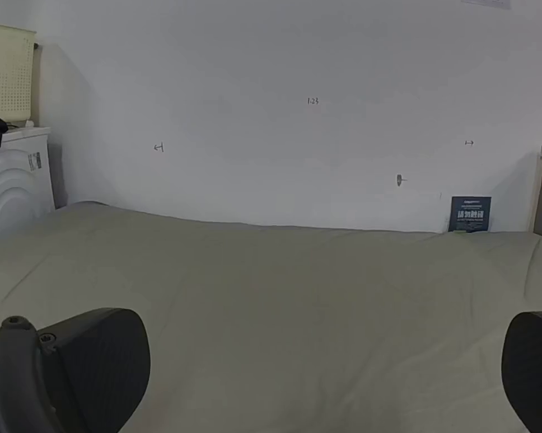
Q: Camera distance of the spot at x=325, y=55?
[A] 376 cm
[B] 721 cm
[C] 102 cm
[D] 196 cm
A: C
Q: From where the camera is, is the spot at x=524, y=170 the more distant one compared to the spot at x=83, y=67?
[A] No
[B] Yes
A: A
Q: In this picture, how far from the camera is the spot at x=412, y=178?
[A] 190 cm
[B] 110 cm
[C] 329 cm
A: B
Q: How much distance separates the camera from the spot at x=417, y=169?
[A] 109 cm
[B] 50 cm
[C] 237 cm
A: A
Q: how far is the spot at x=524, y=170 from the spot at x=417, y=169 in real life
[A] 23 cm
[B] 47 cm
A: B
Q: Tell me how far into the scene the spot at x=171, y=127 sits, measured from the camera.
[A] 70 cm
[B] 124 cm
A: B
